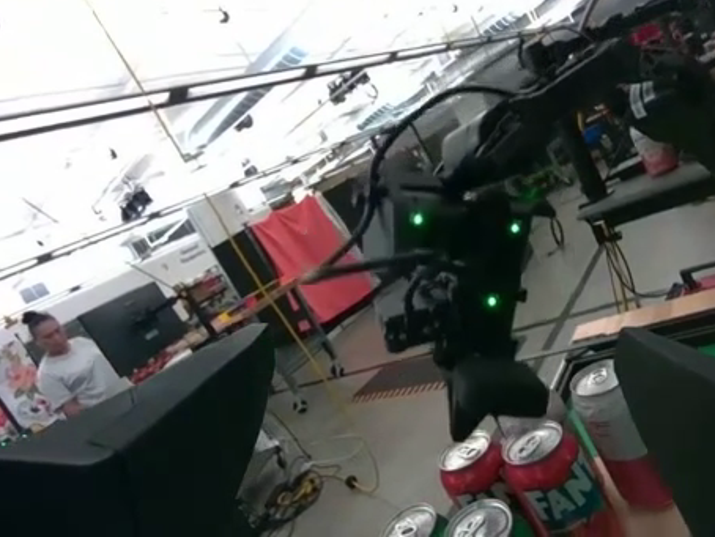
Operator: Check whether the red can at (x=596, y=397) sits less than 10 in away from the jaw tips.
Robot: no
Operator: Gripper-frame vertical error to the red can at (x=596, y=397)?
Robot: down by 8.1 in
